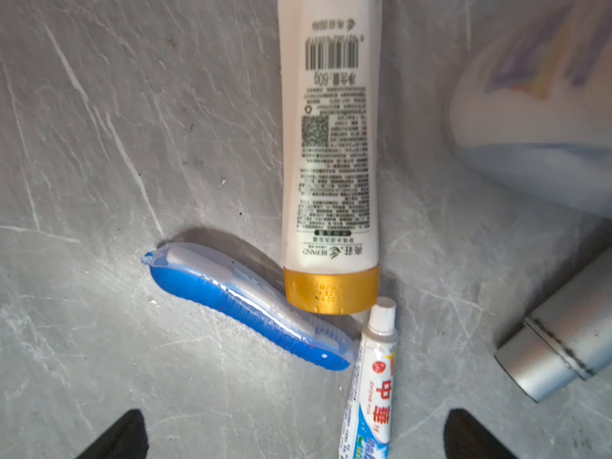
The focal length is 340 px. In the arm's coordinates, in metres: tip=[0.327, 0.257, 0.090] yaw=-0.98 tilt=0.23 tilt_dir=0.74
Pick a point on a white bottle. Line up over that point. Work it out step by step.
White bottle: at (330, 10)
Where the gripper would land: (302, 315)
Error right in the picture ≈ 0.009 m
Error up in the picture ≈ 0.114 m
Picture right, in the arm's axes = (cos(yaw), sin(yaw)) = (cos(-0.98), sin(-0.98)) = (0.557, -0.830)
Picture up, in the arm's axes = (-sin(yaw), cos(yaw)) = (0.830, 0.557)
Move = error right × picture right + error up × picture up = 0.009 × (0.557, -0.830) + 0.114 × (0.830, 0.557) = (0.100, 0.056) m
New position = tip + move = (0.327, 0.257) + (0.100, 0.056) = (0.427, 0.313) m
Length of the move = √(0.100² + 0.056²) = 0.115 m
Already lined up (within 0.02 m)? 0.115 ≥ 0.02, so no
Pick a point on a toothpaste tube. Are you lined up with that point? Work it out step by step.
Toothpaste tube: at (363, 446)
Where the gripper would land: (302, 315)
Error right in the picture ≈ 0.033 m
Error up in the picture ≈ -0.071 m
Picture right, in the arm's axes = (cos(yaw), sin(yaw)) = (cos(-0.98), sin(-0.98)) = (0.557, -0.830)
Picture up, in the arm's axes = (-sin(yaw), cos(yaw)) = (0.830, 0.557)
Move = error right × picture right + error up × picture up = 0.033 × (0.557, -0.830) + (-0.071) × (0.830, 0.557) = (-0.041, -0.067) m
New position = tip + move = (0.327, 0.257) + (-0.041, -0.067) = (0.286, 0.190) m
Length of the move = √((-0.041)² + (-0.067)²) = 0.079 m
Lined up (within 0.02 m)? 0.079 ≥ 0.02, so no
